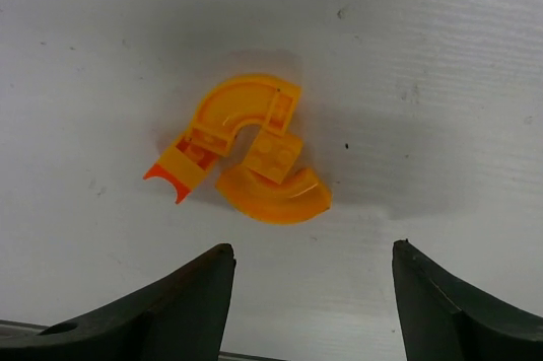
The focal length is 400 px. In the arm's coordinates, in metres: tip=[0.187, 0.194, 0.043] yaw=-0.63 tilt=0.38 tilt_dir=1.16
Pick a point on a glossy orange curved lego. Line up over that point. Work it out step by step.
Glossy orange curved lego: at (260, 186)
Where the gripper would land: (318, 222)
Gap right in the picture: about -0.020 m
Gap up in the picture: about 0.021 m
Picture right, in the arm's axes = (cos(yaw), sin(yaw)) = (cos(-0.63), sin(-0.63)) = (0.808, -0.589)
Picture up, in the arm's axes = (-sin(yaw), cos(yaw)) = (0.589, 0.808)
Move = gap right * picture right + gap up * picture up = -0.020 * (0.808, -0.589) + 0.021 * (0.589, 0.808) = (-0.004, 0.029) m
Goal = tip + move = (0.187, 0.194) + (-0.004, 0.029) = (0.183, 0.223) m
Length of the move = sqrt((-0.004)^2 + 0.029^2) = 0.029 m
Lined up before moving (within 0.02 m)? 0.029 >= 0.02, so no
